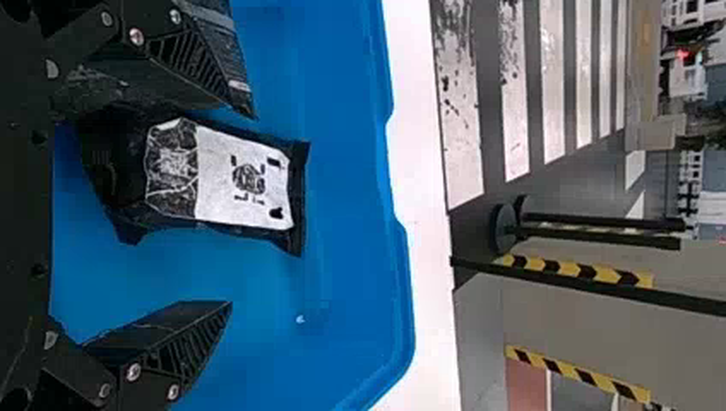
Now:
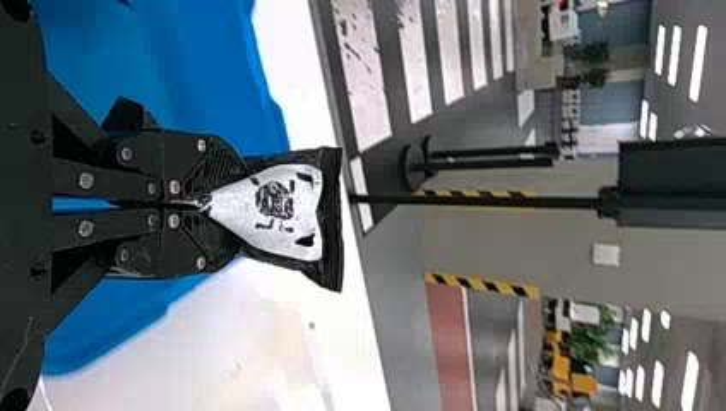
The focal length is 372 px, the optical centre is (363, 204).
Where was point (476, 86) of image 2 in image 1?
[580, 145]
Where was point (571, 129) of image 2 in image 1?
[689, 194]
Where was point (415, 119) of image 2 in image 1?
[510, 177]
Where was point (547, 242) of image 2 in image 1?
[666, 339]
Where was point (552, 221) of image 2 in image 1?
[674, 315]
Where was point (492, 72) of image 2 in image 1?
[598, 130]
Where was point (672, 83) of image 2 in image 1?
out of view
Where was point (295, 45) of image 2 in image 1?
[419, 136]
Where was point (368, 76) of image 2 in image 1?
[466, 132]
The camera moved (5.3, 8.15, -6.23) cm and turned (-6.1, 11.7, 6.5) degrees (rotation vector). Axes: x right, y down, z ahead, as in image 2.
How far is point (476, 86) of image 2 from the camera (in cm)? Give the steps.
Match in image 1: (580, 145)
Lens distortion: small
Without the rotation = (580, 145) rotated by (6.1, -11.7, -6.5) degrees = (482, 92)
Disparity in x = 482 - 476 = 6 px, too small to triangulate
Depth by eye ~ 401.7 cm
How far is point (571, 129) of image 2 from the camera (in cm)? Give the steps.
Match in image 1: (689, 194)
Lens distortion: small
Without the rotation = (689, 194) rotated by (6.1, -11.7, -6.5) degrees = (572, 130)
Disparity in x = 572 - 571 = 1 px, too small to triangulate
Depth by eye ~ 1112.1 cm
